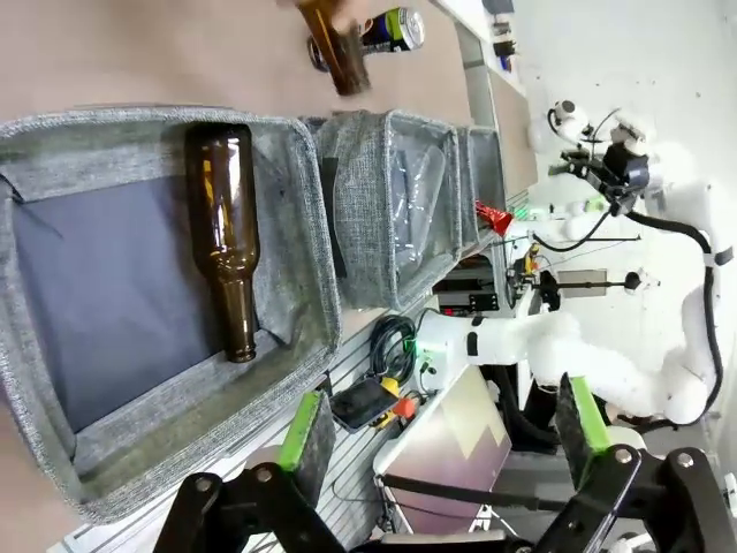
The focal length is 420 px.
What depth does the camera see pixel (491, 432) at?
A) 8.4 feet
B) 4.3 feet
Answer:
B)
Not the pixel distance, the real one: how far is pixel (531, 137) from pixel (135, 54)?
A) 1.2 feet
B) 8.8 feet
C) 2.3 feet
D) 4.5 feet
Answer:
B)
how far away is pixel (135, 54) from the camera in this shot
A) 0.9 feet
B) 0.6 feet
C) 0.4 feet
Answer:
A)
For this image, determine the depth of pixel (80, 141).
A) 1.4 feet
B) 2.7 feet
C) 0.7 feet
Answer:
C)
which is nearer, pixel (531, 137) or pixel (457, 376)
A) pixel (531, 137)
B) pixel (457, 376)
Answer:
B)
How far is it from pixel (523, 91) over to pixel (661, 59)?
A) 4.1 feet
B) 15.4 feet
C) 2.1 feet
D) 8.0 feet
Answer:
A)
